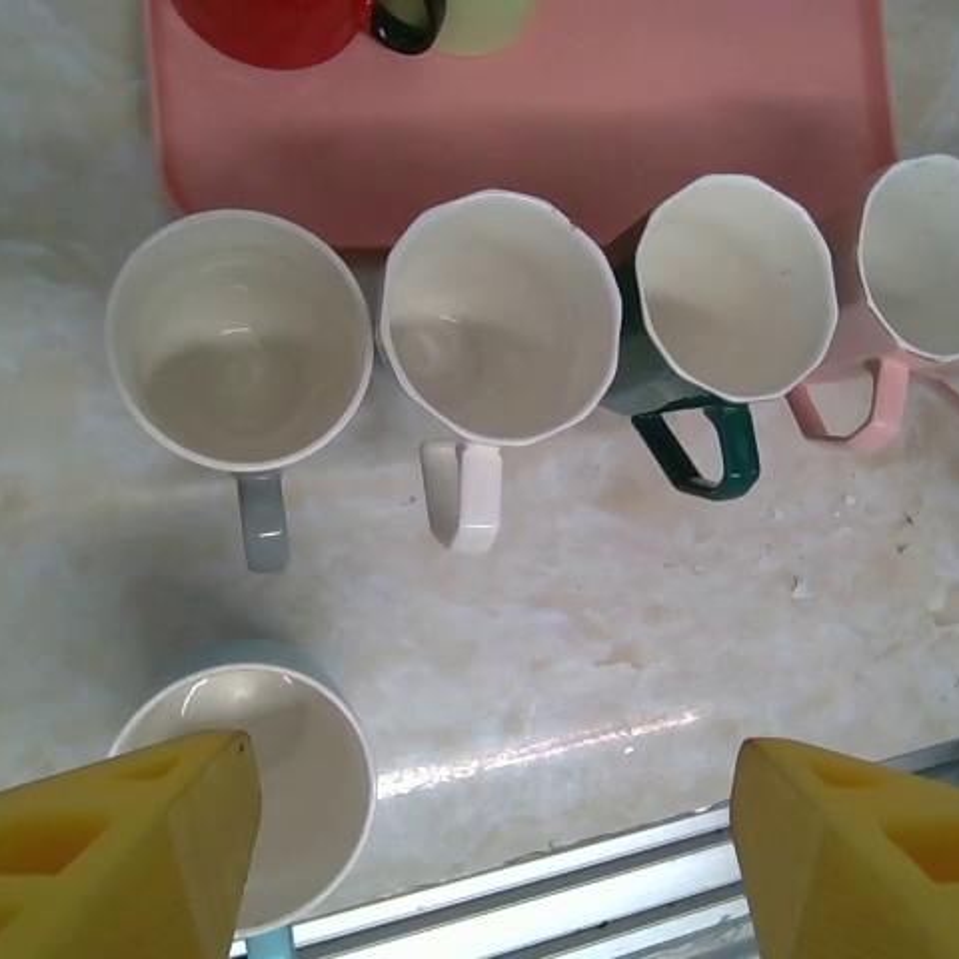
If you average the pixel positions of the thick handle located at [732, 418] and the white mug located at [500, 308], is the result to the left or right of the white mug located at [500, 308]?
right
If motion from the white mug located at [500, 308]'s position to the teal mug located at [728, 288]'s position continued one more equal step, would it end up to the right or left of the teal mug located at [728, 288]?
right
